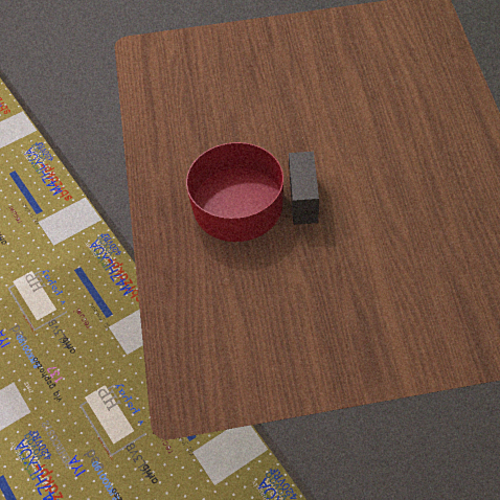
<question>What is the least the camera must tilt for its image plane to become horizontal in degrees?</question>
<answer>Roughly 35°.</answer>
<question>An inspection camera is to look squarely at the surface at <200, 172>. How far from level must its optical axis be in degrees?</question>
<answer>Roughly 3°.</answer>
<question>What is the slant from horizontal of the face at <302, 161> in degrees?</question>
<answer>Roughly 0°.</answer>
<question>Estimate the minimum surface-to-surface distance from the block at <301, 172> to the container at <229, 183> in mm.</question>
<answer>Roughly 7mm.</answer>
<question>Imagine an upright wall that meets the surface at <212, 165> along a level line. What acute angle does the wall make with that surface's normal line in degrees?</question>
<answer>Roughly 87°.</answer>
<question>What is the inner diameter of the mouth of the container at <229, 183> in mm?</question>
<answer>Roughly 95mm.</answer>
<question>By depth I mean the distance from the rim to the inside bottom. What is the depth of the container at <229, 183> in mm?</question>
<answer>Roughly 37mm.</answer>
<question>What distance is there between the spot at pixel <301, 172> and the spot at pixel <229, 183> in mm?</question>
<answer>Roughly 85mm.</answer>
